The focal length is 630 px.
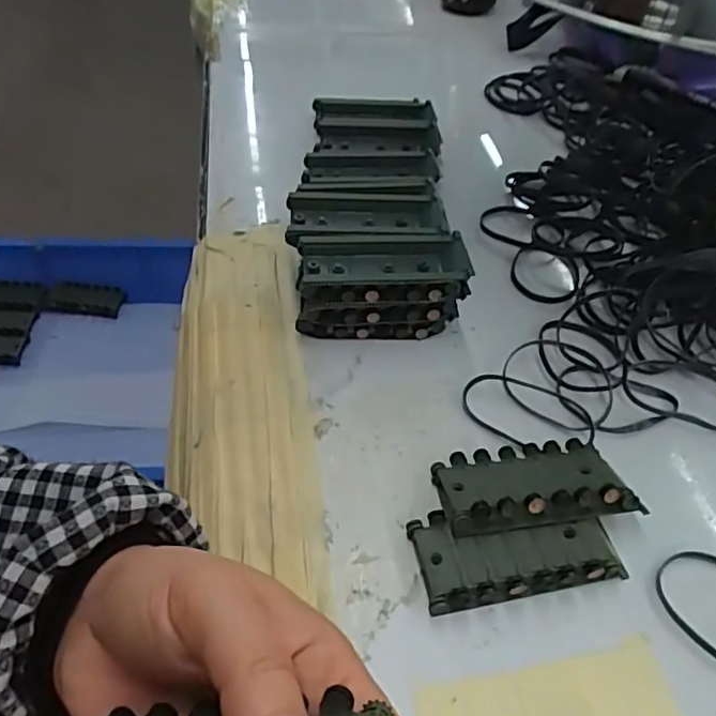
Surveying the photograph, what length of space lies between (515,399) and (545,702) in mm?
159

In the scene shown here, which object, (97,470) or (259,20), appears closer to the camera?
(97,470)

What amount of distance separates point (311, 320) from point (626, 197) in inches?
12.33

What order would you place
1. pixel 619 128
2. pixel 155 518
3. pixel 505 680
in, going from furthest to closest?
pixel 619 128
pixel 505 680
pixel 155 518

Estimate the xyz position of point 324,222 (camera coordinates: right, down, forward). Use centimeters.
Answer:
(-2.1, -8.7, 40.2)

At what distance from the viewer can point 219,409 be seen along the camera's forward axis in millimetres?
346

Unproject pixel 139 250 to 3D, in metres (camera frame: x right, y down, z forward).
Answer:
(-0.274, -0.134, 0.791)

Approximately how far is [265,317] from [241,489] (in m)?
0.125

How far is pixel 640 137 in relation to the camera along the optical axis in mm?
586

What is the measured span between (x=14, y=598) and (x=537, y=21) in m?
0.753

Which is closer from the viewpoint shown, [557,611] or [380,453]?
[557,611]

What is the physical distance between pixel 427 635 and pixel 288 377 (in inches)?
6.25

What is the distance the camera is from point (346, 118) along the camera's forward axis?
544 millimetres

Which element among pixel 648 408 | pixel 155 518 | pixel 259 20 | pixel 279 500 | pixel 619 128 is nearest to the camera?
pixel 155 518

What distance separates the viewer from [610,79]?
2.120ft

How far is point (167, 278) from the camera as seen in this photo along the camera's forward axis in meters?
0.804

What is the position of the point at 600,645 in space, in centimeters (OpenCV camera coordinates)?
(10.6, 12.6, 27.5)

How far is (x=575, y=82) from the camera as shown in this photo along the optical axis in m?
0.607

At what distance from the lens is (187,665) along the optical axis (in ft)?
0.557

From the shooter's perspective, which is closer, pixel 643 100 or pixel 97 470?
pixel 97 470

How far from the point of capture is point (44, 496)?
24.3cm

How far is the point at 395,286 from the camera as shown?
359 millimetres

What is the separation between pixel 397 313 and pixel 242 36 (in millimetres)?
541
